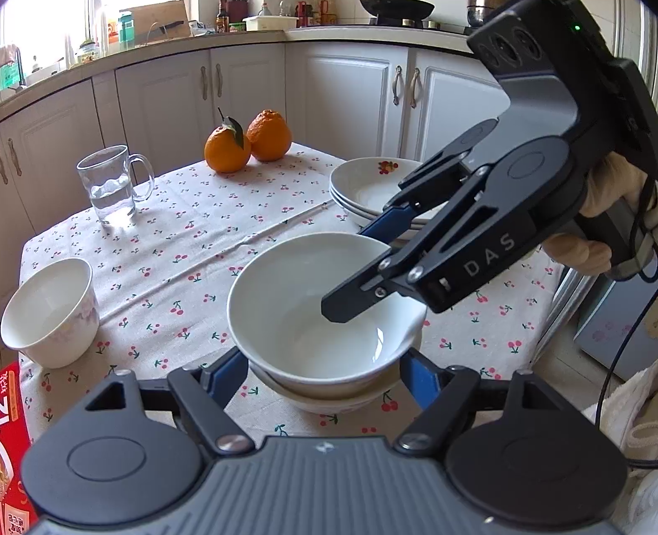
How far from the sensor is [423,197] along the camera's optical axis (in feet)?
0.61

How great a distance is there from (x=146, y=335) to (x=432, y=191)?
24.8 cm

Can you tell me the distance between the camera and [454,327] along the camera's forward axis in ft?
0.82

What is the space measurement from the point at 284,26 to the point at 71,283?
4.627 ft

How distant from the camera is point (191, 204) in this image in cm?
40.1

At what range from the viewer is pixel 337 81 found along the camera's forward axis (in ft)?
3.49

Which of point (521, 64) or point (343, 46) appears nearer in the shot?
point (521, 64)

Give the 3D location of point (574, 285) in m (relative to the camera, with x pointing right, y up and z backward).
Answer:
(0.593, -0.038, -0.579)

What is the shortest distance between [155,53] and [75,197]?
22.84 inches

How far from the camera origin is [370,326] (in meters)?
0.19

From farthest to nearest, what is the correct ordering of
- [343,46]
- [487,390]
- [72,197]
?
[343,46] → [72,197] → [487,390]

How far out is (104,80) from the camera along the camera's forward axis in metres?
0.69

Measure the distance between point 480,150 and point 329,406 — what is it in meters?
0.15

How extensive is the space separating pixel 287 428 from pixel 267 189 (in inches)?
13.50

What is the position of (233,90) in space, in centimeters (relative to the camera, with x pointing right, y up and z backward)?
(-39.0, 73.7, -109.6)

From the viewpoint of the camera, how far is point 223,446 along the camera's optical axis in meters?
0.06

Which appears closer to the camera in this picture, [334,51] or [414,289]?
[414,289]

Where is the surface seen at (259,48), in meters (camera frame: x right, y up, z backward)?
(-0.287, 0.929, -1.052)

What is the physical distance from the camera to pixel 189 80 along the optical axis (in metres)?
0.94

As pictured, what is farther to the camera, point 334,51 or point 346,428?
point 334,51

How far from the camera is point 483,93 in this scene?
2.397 ft

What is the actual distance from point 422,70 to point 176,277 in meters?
0.95

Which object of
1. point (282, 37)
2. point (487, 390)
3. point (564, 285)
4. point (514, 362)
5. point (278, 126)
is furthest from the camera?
point (282, 37)
